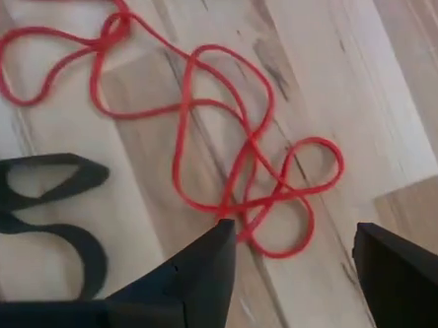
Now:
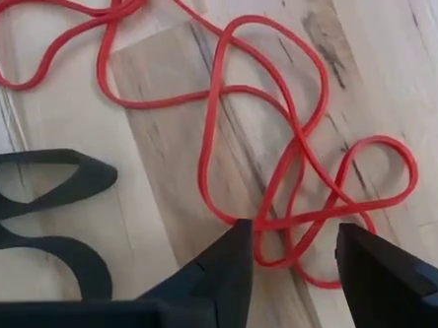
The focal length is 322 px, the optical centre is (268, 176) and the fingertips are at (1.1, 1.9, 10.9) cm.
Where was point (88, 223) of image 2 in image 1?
[86, 211]
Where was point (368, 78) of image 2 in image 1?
[306, 92]
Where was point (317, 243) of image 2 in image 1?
[267, 222]
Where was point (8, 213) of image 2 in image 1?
[20, 205]
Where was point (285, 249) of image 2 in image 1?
[242, 228]
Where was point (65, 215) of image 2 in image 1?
[67, 205]
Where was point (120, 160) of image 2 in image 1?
[111, 160]
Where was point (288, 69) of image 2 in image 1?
[242, 85]
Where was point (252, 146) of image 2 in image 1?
[215, 147]
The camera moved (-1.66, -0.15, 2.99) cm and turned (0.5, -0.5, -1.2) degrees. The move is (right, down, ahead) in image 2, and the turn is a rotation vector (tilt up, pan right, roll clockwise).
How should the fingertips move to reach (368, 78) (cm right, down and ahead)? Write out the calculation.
Match in image 1: (306, 92)
Lens distortion: small
With the camera's turn undone = (306, 92) rotated by (-0.5, 0.5, 1.2) degrees = (310, 96)
Parallax in x = 310 - 368 = -58 px
Pixels from centre = 310 - 268 = 42 px
Depth = (focal length * move right - pixels from centre * move ahead) / parallax = (322 * (-1.66) - 42 * 2.99) / (-58) = (-534.52 - 125.58) / (-58) = -660.1 / (-58) = 11.4 cm
Right of the camera = (x - centre x) * depth / focal length = (368 - 268) * 11.4 / 322 = 3.5 cm
Down from the camera = (y - centre y) * depth / focal length = (78 - 176) * 11.4 / 322 = -3.5 cm
Offset = (right, down, depth) - fingertips = (3.5, -3.5, 11.4) - (1.1, 1.9, 10.9) = (2.4, -5.4, 0.5) cm
Between the fingers? no
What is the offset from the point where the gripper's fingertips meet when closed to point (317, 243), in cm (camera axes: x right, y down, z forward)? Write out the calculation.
Match in image 1: (267, 222)
Lens distortion: small
With the camera's turn undone = (267, 222) rotated by (-0.5, 0.5, 1.2) degrees = (269, 225)
Parallax in x = 269 - 317 = -48 px
Pixels from centre = 269 - 268 = 1 px
Depth = (focal length * move right - pixels from centre * move ahead) / parallax = (322 * (-1.66) - 1 * 2.99) / (-48) = (-534.52 - 2.99) / (-48) = -537.51 / (-48) = 11.2 cm
Right of the camera = (x - centre x) * depth / focal length = (317 - 268) * 11.2 / 322 = 1.7 cm
Down from the camera = (y - centre y) * depth / focal length = (243 - 176) * 11.2 / 322 = 2.3 cm
Offset = (right, down, depth) - fingertips = (1.7, 2.3, 11.2) - (1.1, 1.9, 10.9) = (0.6, 0.4, 0.3) cm
Between the fingers? yes
